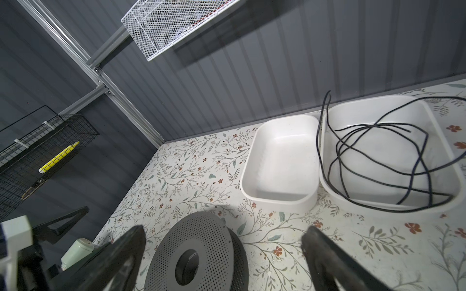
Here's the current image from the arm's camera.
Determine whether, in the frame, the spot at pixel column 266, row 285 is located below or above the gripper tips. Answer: below
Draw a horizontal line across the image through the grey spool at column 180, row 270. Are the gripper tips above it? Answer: yes
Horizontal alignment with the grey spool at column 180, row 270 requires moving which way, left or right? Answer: left
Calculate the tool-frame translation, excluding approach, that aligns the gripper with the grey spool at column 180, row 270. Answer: 85 millimeters left, 271 millimeters down
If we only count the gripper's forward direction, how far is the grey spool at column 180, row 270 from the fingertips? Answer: 121 millimeters
